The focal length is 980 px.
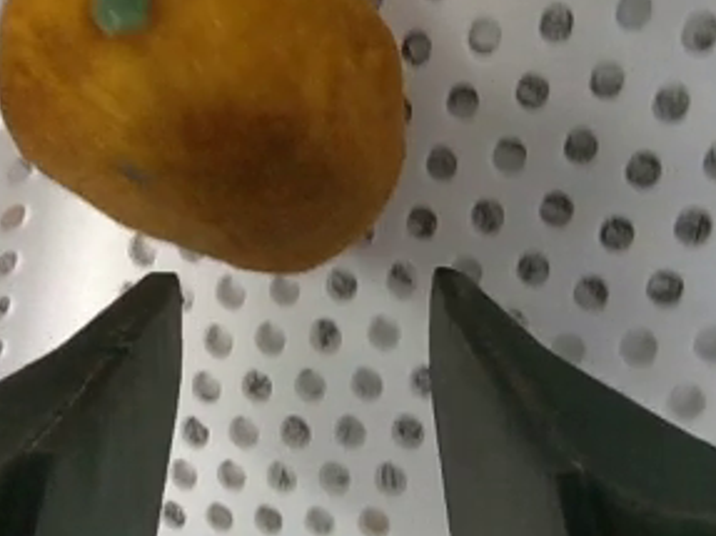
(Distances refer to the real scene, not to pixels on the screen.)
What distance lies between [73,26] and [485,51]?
0.073m

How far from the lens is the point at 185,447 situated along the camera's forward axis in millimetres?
217

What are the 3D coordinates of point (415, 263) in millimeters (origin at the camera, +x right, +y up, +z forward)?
(10, 1, 182)

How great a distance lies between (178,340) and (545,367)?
6.5 cm

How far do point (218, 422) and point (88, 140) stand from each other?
97 mm

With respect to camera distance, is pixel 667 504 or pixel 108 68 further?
pixel 108 68

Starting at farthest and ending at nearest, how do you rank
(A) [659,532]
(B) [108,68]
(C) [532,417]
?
(B) [108,68] → (C) [532,417] → (A) [659,532]

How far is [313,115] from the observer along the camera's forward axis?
13.0 cm

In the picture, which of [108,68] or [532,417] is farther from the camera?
[108,68]

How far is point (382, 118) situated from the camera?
0.139 metres

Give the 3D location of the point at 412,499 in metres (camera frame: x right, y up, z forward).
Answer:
(0.011, -0.046, 0.201)

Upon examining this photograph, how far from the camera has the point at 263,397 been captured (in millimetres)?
205

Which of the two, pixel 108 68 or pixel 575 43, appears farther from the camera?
pixel 575 43

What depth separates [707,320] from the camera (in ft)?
0.549

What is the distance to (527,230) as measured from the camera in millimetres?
172

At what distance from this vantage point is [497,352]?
10.9cm

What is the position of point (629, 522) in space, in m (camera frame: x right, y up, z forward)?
(0.016, -0.015, 0.060)

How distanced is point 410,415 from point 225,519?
0.057 m

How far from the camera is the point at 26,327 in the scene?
212 mm

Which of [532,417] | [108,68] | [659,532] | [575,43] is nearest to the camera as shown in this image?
[659,532]

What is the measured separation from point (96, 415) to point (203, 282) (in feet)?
0.348

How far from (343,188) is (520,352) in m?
0.040

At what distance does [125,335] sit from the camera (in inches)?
4.46
